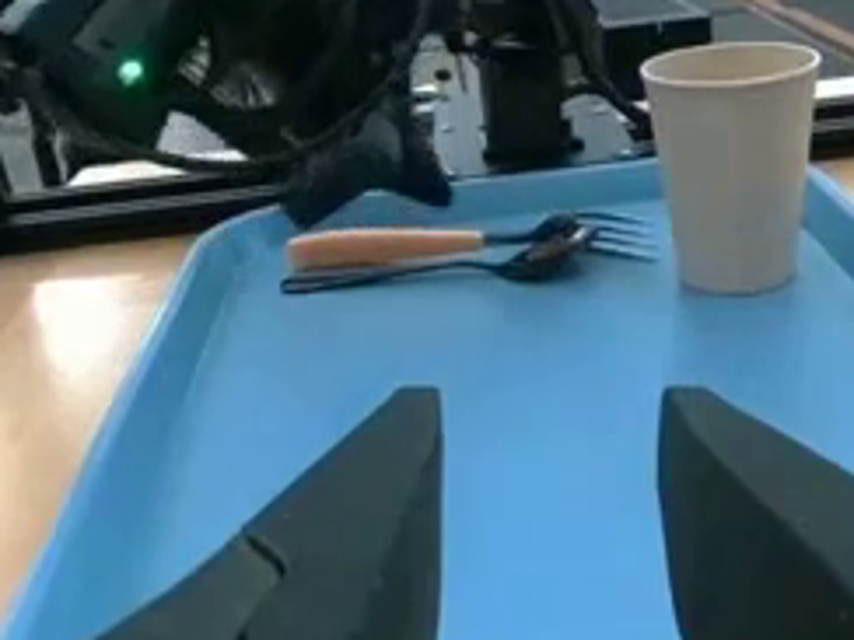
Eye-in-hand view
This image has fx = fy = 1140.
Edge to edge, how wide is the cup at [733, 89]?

62 mm

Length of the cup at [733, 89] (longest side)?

118 mm

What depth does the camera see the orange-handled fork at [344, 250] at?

610 mm

